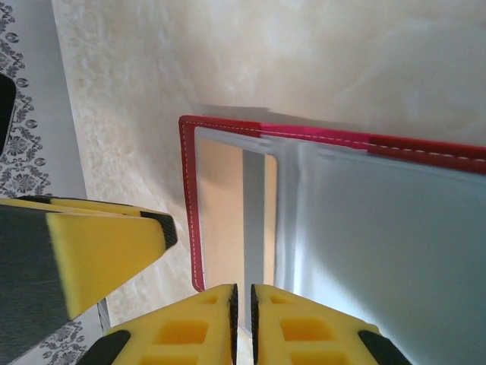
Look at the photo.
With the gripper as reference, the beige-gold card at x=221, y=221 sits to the left.
